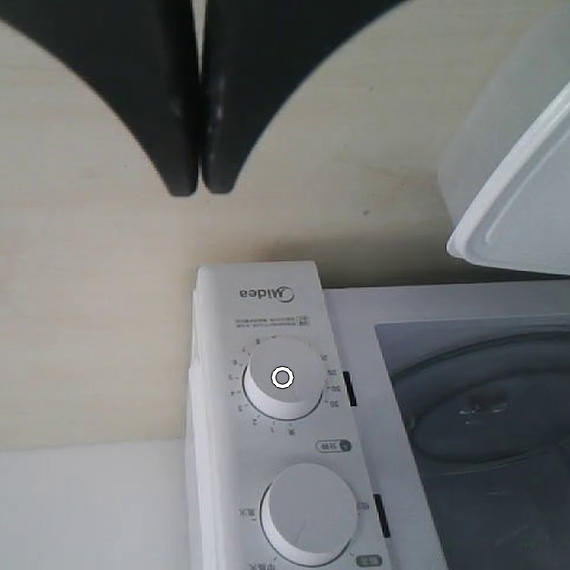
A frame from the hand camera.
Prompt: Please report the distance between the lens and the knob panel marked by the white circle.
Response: 12.6 inches

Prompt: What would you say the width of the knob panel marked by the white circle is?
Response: 1.7 inches

